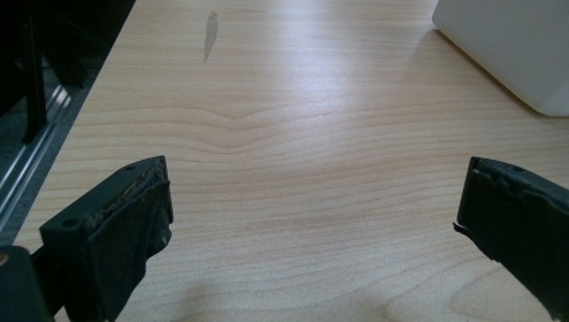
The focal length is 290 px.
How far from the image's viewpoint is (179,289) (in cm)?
11.1

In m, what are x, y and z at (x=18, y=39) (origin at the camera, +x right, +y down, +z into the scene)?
(-0.773, -0.353, 0.840)

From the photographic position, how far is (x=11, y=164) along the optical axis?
79.3 centimetres

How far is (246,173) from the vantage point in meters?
0.150

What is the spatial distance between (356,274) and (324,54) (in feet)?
0.591

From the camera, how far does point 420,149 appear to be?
0.572ft

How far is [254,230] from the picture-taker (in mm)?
130

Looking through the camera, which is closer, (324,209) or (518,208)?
(518,208)

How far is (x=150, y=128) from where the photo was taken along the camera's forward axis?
166mm

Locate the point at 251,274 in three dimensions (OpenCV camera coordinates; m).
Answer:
(-0.013, 0.045, 0.117)

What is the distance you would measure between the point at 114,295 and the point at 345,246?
0.301 feet

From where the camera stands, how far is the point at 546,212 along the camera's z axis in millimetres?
65

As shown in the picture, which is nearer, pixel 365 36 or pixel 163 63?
pixel 163 63

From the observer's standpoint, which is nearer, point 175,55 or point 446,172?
point 446,172

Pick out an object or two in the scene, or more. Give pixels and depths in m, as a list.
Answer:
- white box (517, 46): 0.211 m

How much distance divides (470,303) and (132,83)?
0.722ft

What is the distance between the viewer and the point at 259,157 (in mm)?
159

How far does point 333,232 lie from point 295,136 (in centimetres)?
6.4
